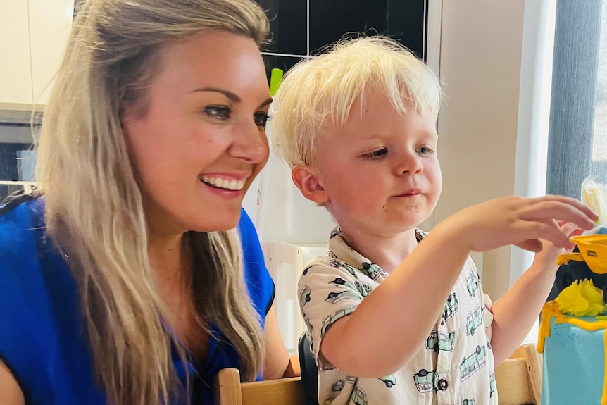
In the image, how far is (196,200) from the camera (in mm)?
511

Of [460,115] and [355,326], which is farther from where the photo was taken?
[460,115]

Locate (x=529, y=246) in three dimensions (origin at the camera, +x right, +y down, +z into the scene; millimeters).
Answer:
(168, 32, 381)

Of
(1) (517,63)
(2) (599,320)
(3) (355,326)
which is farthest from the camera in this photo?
(1) (517,63)

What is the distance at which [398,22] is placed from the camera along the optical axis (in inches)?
44.7

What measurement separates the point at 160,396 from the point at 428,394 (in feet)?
0.89

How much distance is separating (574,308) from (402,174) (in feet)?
0.60

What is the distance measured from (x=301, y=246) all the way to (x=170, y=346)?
0.49m

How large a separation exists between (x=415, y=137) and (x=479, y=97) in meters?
0.61

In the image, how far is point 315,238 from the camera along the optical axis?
43.3 inches

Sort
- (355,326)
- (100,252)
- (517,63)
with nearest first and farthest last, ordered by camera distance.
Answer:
(355,326) → (100,252) → (517,63)

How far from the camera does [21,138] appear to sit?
20.4 inches

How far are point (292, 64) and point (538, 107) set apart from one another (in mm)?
469

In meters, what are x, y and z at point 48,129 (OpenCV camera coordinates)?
(-0.24, -0.07, 0.48)

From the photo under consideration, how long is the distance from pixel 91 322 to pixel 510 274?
2.57 feet

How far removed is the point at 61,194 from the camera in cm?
48

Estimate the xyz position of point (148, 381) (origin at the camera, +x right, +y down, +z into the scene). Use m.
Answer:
(-0.16, 0.18, 0.52)

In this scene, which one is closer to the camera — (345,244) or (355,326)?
(355,326)

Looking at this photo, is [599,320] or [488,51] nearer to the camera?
[599,320]

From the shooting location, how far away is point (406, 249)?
0.58 meters

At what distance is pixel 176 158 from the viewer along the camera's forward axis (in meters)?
0.49

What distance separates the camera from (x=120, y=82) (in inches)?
18.5

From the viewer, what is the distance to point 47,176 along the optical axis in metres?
0.49
